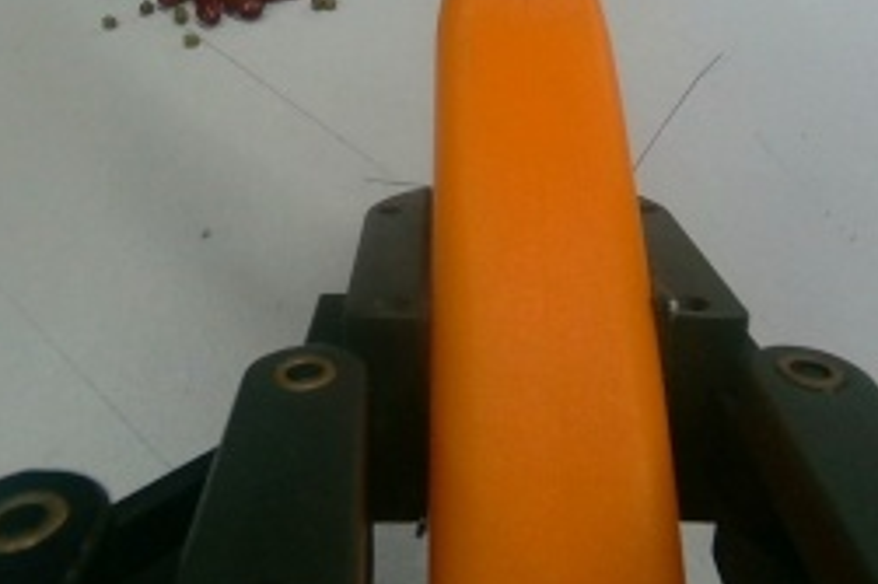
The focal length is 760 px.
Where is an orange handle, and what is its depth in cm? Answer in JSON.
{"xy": [554, 536], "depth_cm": 6.6}
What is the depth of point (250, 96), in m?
0.23
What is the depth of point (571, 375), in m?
0.07
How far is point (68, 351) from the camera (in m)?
0.18
